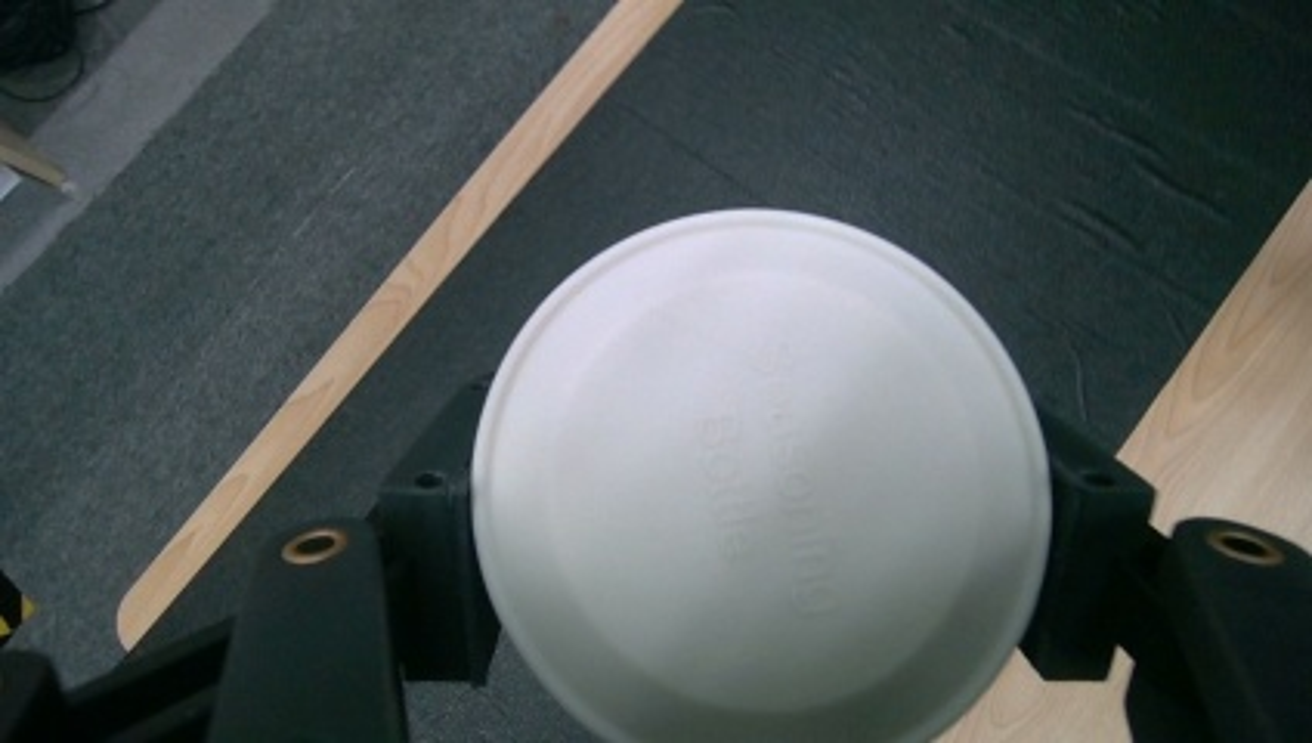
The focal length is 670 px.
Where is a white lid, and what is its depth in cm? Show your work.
Location: (762, 462)
Edges: (474, 475), (1044, 475)
Size in the image = 1044 - 474 = 570 px
Physical size: about 6.5 cm
Depth = focal length * physical size / size in the image = 670 * 6.5 / 570 = 7.6 cm
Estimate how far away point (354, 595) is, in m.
0.061
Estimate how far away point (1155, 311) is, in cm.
47.2
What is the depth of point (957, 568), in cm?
7.3
